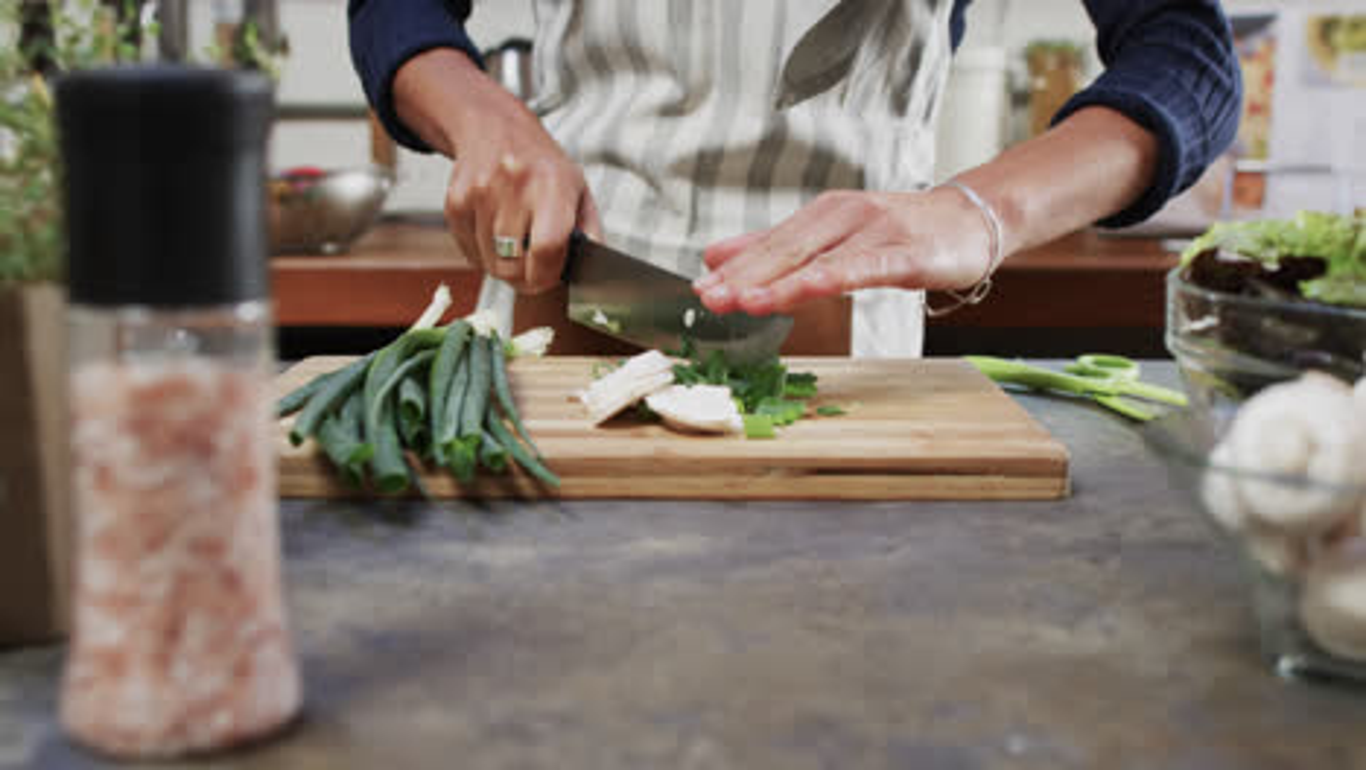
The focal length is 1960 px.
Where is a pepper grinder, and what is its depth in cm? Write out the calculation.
Position in the image: (173, 415)
Edges: (161, 65), (179, 753)
Size in the image = √((179 − 161)² + (753 − 65)²) = 688 px
True size ≈ 18.5 cm
Depth = focal length × true size ÷ size in the image = 1960 × 18.5 ÷ 688 = 52.7 cm
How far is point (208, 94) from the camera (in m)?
0.52
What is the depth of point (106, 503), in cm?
52.6
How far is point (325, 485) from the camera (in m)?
0.73
